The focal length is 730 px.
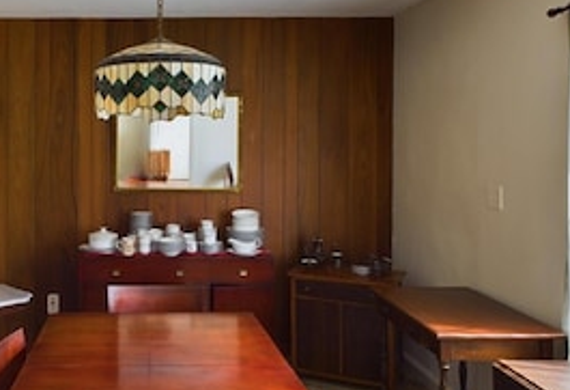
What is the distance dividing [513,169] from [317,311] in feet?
4.88

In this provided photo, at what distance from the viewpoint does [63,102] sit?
16.0 ft

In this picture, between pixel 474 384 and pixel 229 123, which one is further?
pixel 229 123

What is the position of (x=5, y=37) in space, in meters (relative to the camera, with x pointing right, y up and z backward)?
(-1.89, 1.07, -4.82)

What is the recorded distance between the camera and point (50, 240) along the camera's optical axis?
4.84 metres

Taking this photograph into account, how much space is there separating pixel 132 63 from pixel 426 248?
2.72 meters

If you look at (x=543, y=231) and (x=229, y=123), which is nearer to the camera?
(x=543, y=231)

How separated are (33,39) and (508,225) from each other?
3175 mm

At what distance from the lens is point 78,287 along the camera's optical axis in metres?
4.52

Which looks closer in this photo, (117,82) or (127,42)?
(117,82)

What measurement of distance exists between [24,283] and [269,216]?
5.77ft

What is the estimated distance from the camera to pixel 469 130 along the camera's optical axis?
4.21 metres

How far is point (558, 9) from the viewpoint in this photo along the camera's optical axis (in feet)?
10.7

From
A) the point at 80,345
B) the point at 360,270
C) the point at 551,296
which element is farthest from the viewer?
the point at 360,270

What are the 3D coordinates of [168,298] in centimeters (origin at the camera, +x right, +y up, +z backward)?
(-55, -48, -338)

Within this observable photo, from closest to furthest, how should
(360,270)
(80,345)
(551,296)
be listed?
(80,345) → (551,296) → (360,270)

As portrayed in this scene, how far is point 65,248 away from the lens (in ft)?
16.0

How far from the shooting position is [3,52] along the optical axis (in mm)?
4821

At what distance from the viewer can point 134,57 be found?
2.51m

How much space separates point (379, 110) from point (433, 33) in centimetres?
74

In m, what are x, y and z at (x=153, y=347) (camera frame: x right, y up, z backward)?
(-0.46, -0.53, -2.50)

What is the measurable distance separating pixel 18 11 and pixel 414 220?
287cm

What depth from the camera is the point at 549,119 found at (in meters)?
3.46
